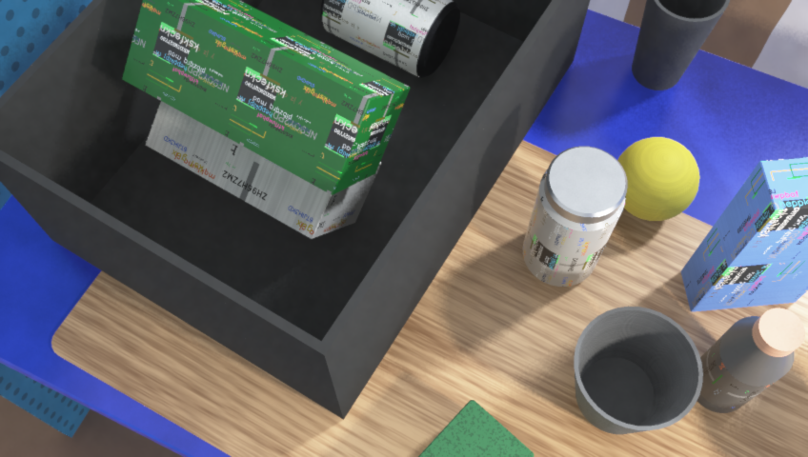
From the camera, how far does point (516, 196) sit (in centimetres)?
77.7

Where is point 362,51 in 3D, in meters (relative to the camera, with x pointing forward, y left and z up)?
(0.842, 0.039, 0.168)

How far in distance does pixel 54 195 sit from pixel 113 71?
157mm

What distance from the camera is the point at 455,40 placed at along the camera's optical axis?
847 millimetres

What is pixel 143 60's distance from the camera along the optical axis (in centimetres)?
65.2

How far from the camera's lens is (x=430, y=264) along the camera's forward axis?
2.293 ft

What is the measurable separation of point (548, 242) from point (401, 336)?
145mm

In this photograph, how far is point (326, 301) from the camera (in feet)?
2.407

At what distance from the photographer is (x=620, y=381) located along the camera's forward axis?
0.702 metres

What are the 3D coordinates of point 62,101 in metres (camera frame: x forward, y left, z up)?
(0.675, 0.261, 0.097)

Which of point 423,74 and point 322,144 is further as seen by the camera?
point 423,74

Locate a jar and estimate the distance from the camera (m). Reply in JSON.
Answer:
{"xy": [574, 215], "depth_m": 0.624}

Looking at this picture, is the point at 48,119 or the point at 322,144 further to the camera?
the point at 48,119

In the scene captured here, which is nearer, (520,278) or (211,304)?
(211,304)

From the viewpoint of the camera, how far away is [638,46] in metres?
0.797

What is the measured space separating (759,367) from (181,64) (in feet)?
1.504

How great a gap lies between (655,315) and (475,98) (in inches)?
10.88

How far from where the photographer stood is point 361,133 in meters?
0.611

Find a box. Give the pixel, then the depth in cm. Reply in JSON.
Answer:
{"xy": [756, 243], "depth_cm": 60.6}
